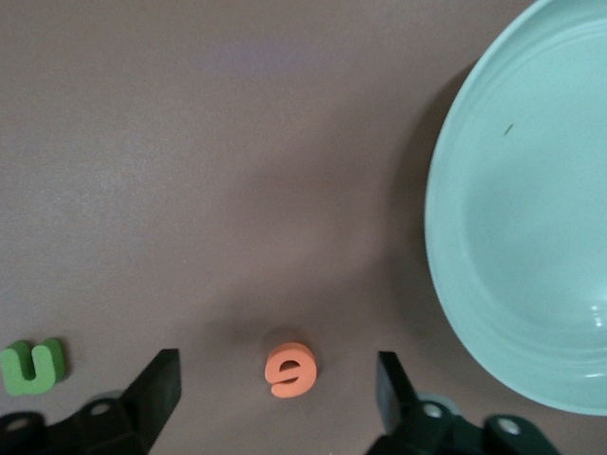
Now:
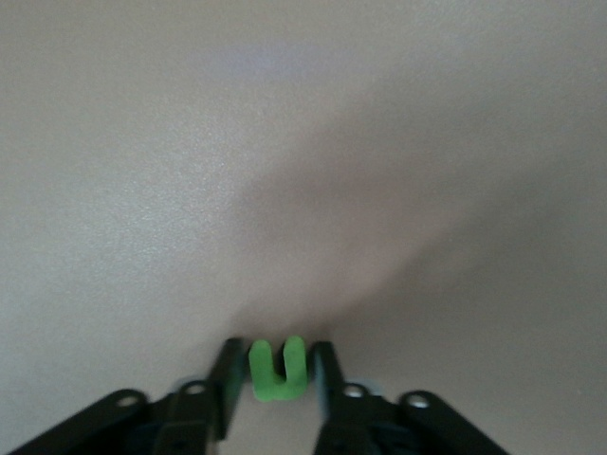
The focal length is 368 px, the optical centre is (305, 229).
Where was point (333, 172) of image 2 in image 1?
[79, 201]
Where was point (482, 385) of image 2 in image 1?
[214, 383]
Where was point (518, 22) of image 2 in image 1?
[235, 84]
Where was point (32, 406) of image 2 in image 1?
out of view
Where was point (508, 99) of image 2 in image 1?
[229, 148]
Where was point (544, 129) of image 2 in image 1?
[259, 175]
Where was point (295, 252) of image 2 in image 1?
[48, 268]
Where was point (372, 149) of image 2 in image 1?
[113, 183]
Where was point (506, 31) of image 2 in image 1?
[226, 91]
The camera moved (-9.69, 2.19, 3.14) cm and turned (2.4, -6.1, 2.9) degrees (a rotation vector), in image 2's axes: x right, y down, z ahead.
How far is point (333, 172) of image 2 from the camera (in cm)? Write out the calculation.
Same point in image 1: (79, 201)
Lens distortion: small
Without the rotation = (79, 201) rotated by (-2.4, 6.1, -2.9) degrees = (129, 227)
Disparity in x = 129 − 333 = -204 px
Pixels from centre = 129 − 305 = -176 px
Depth = (focal length × move right − pixels from centre × move ahead) ÷ disparity = (368 × (-9.69) − (-176) × 3.14) ÷ (-204) = (-3565.92 − (-552.64)) ÷ (-204) = -3013.28 ÷ (-204) = 14.8 cm
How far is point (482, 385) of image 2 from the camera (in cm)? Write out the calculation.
Same point in image 1: (214, 383)
Lens distortion: small
Without the rotation = (214, 383) rotated by (-2.4, 6.1, -2.9) degrees = (262, 402)
Disparity in x = 262 − 482 = -220 px
Pixels from centre = 262 − 305 = -43 px
Depth = (focal length × move right − pixels from centre × move ahead) ÷ disparity = (368 × (-9.69) − (-43) × 3.14) ÷ (-220) = (-3565.92 − (-135.02)) ÷ (-220) = -3430.9 ÷ (-220) = 15.6 cm
